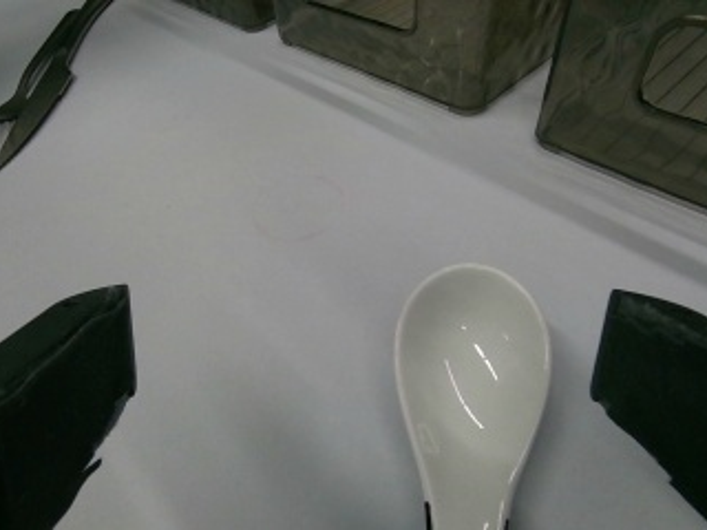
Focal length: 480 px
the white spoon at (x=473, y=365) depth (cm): 14.7
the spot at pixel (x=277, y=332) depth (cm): 16.5
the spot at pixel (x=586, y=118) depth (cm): 19.2
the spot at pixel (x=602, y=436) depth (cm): 13.5
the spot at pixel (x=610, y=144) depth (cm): 19.2
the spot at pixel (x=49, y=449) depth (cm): 6.0
